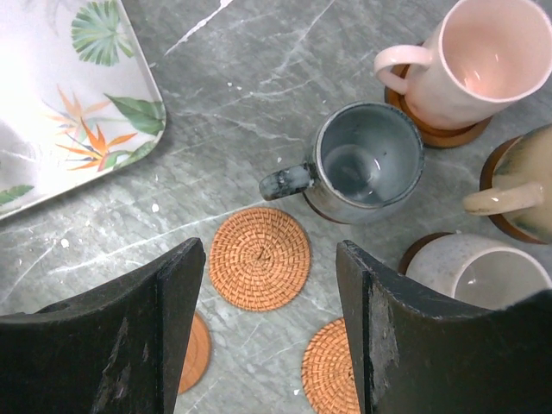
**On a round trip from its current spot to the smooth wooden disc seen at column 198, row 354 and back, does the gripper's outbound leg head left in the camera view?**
yes

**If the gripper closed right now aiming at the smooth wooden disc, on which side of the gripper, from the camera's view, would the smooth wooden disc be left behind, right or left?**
left

